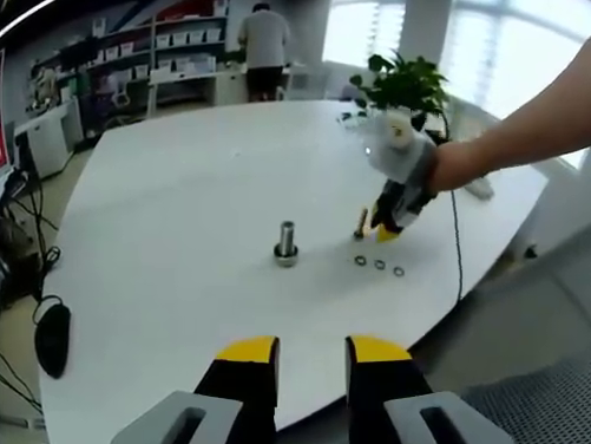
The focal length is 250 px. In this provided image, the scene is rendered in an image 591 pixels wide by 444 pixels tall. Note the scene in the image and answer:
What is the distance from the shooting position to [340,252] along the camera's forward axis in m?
0.386

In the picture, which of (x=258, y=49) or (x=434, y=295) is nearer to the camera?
(x=434, y=295)

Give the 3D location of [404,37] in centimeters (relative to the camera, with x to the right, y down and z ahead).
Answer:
(123.2, -218.7, 214.0)

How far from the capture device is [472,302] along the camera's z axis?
32.9cm

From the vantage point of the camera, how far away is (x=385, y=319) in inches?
11.58

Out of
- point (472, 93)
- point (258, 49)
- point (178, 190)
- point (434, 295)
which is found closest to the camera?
point (434, 295)

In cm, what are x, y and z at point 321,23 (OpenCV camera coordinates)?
(37.5, -331.8, 318.5)

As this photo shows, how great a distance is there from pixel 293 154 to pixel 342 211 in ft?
0.884

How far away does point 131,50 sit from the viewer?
3097 millimetres

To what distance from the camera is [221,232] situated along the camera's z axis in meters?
0.401

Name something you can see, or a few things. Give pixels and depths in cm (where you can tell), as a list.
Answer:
- plant [405, 78]: 78.1 cm
- mouse [52, 337]
- thin cable [458, 248]
- person [263, 33]: 207.2 cm
- small bolt [362, 222]: 41.1 cm
- mesh chair [576, 376]

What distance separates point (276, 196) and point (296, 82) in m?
2.290

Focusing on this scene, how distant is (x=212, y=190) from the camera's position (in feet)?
1.621

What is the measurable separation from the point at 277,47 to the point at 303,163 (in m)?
2.356

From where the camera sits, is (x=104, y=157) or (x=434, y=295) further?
(x=104, y=157)

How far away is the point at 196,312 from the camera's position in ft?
0.928

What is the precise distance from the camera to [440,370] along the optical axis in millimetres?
253

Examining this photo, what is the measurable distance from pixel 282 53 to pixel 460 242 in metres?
2.704
